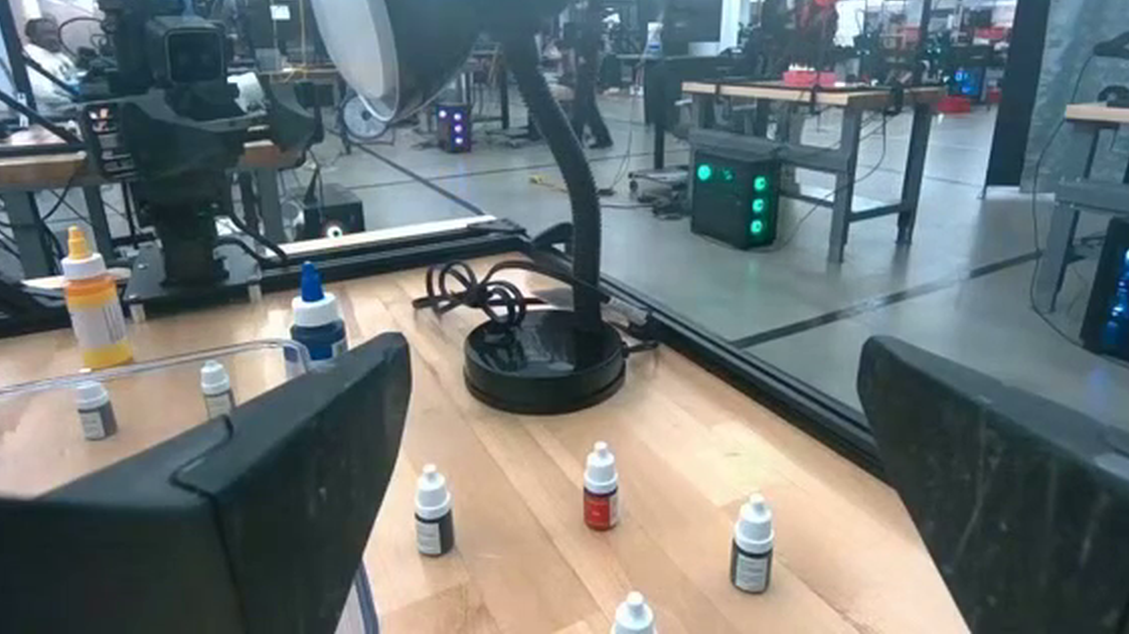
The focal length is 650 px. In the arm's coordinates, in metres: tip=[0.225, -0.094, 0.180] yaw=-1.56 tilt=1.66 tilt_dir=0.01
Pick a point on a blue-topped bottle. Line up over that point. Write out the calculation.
Blue-topped bottle: at (318, 333)
Where the gripper would land: below the image
Error right in the image ≈ -0.175 m
Error up in the image ≈ 0.295 m
Image right, in the arm's axes = (cos(yaw), sin(yaw)) = (cos(-1.56), sin(-1.56)) = (0.011, -1.000)
Image up, in the arm's axes = (-sin(yaw), cos(yaw)) = (1.000, 0.011)
Move = error right · image right + error up · image up = -0.175 · (0.011, -1.000) + 0.295 · (1.000, 0.011) = (0.293, 0.178) m
New position = tip + move = (0.225, -0.094) + (0.293, 0.178) = (0.518, 0.084) m
Distance to move = √(0.293² + 0.178²) = 0.343 m
Lined up before moving (within 0.02 m)? 0.343 ≥ 0.02, so no
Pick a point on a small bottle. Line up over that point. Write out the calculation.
Small bottle: at (753, 532)
Where the gripper would land: below the image
Error right in the image ≈ 0.075 m
Error up in the image ≈ 0.161 m
Image right, in the arm's axes = (cos(yaw), sin(yaw)) = (cos(-1.56), sin(-1.56)) = (0.011, -1.000)
Image up, in the arm's axes = (-sin(yaw), cos(yaw)) = (1.000, 0.011)
Move = error right · image right + error up · image up = 0.075 · (0.011, -1.000) + 0.161 · (1.000, 0.011) = (0.162, -0.073) m
New position = tip + move = (0.225, -0.094) + (0.162, -0.073) = (0.387, -0.167) m
Distance to move = √(0.162² + (-0.073)²) = 0.178 m
Lined up before moving (within 0.02 m)? 0.178 ≥ 0.02, so no
